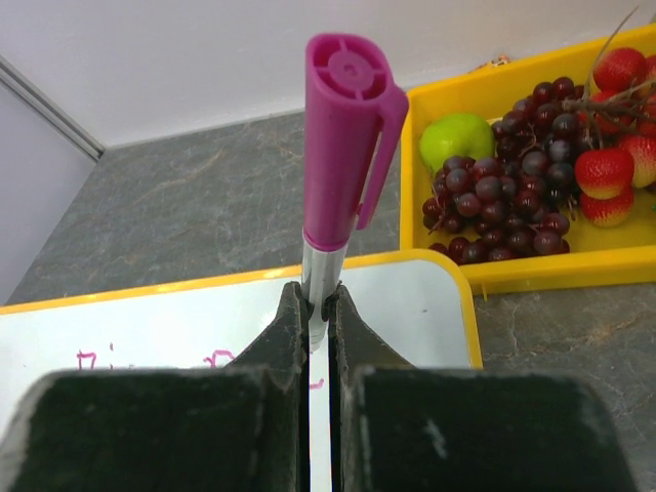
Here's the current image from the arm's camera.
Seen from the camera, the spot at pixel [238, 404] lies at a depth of 3.6cm.
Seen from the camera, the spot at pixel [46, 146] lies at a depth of 79.1cm.
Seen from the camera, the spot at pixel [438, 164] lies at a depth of 39.1cm.
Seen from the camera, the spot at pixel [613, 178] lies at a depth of 29.6cm.
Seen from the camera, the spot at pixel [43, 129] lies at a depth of 78.6cm.
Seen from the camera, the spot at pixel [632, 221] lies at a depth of 33.4cm.
